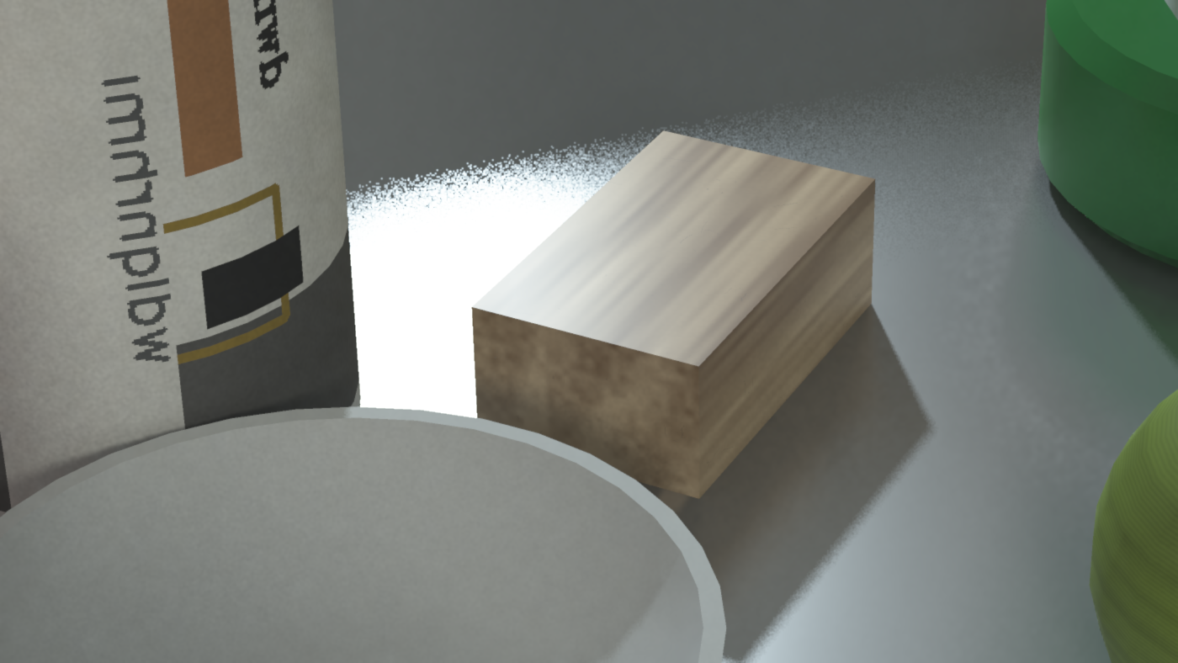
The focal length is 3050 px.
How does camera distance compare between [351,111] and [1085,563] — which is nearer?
[1085,563]

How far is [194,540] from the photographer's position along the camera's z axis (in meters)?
0.439

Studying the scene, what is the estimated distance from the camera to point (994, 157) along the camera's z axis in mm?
559

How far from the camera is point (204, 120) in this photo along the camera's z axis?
0.423 m

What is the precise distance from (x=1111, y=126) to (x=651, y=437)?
0.352 feet

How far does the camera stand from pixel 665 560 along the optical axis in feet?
1.368

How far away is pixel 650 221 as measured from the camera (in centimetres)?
49.2

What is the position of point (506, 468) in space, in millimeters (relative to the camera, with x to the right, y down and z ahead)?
(-12, 20, 439)

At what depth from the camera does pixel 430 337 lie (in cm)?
50.9

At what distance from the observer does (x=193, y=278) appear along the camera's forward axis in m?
0.434

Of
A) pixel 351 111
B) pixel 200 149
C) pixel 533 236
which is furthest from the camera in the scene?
pixel 351 111

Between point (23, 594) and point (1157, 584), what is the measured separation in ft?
0.505

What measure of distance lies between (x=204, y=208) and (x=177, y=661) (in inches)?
2.51

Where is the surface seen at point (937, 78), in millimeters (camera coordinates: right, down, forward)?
(67, -49, 587)

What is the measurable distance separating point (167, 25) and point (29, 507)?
7.1 centimetres

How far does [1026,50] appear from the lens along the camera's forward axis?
597 mm

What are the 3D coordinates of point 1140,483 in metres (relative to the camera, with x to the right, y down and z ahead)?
(0.071, 0.019, 0.391)

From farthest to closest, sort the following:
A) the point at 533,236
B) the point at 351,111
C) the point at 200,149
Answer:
the point at 351,111, the point at 533,236, the point at 200,149

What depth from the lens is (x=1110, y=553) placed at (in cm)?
39.4

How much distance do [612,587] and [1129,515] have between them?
0.075m

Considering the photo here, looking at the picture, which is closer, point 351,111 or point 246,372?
point 246,372

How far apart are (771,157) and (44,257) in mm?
136

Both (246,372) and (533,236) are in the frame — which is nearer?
(246,372)
